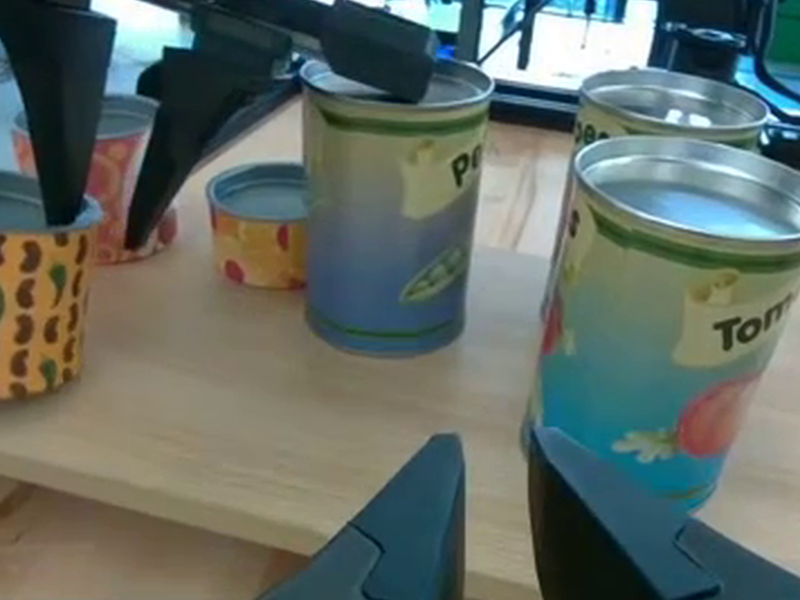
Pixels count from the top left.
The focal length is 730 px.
the green-label can_width: 6 centimeters.
the green-label can size along longest axis: 10 centimeters.
